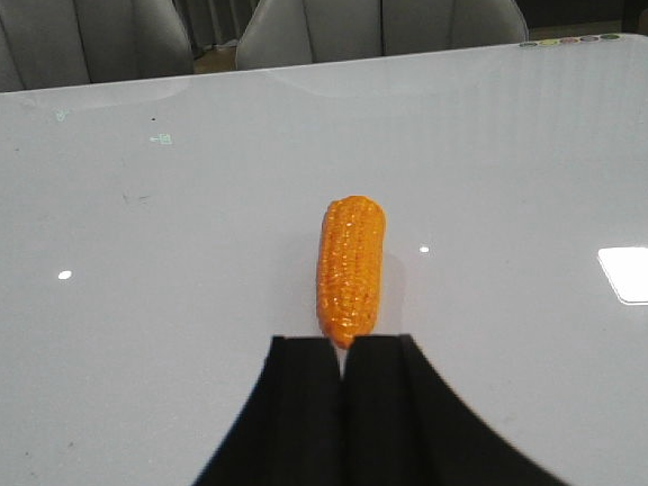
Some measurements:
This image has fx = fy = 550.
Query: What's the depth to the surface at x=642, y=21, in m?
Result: Roughly 1.472 m.
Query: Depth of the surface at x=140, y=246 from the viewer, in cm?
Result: About 46.4 cm from the camera.
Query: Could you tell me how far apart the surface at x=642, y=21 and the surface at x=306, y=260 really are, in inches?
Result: I'd say 58.8 in.
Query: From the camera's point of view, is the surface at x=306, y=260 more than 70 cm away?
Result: no
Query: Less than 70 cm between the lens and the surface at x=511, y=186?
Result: yes
